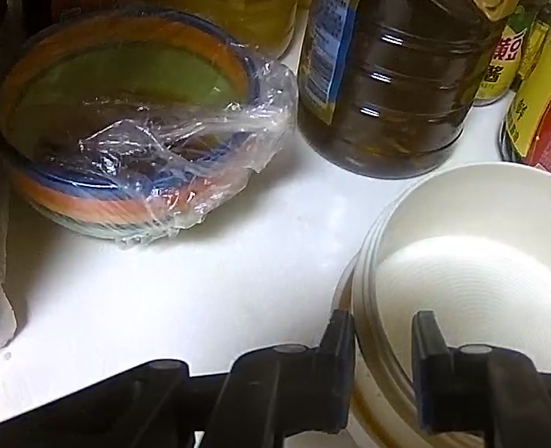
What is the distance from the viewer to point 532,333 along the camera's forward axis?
0.20 m

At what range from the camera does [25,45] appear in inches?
11.02

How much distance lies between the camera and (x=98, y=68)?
0.993 feet

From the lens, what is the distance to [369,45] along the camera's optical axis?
27.8 centimetres

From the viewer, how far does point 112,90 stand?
0.30m

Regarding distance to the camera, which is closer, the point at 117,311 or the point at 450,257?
the point at 450,257

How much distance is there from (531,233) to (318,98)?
0.16 metres

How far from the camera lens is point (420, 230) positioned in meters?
0.20

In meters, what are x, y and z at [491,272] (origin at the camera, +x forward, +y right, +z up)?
(0.209, 0.082, -0.019)

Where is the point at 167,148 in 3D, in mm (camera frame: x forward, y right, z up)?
(229, -44, 30)

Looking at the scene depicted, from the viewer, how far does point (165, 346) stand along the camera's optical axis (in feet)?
0.85

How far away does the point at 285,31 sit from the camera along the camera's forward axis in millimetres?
378

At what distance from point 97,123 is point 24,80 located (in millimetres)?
77

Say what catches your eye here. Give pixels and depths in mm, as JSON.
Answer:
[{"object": "wrapped bowl", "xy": [132, 127], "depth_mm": 225}, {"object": "cream bowls", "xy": [499, 266], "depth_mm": 210}]

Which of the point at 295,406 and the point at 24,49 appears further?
the point at 24,49

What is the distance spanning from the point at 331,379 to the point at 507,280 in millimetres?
129

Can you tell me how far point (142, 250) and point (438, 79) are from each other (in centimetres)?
18.0

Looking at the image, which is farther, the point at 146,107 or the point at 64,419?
the point at 146,107
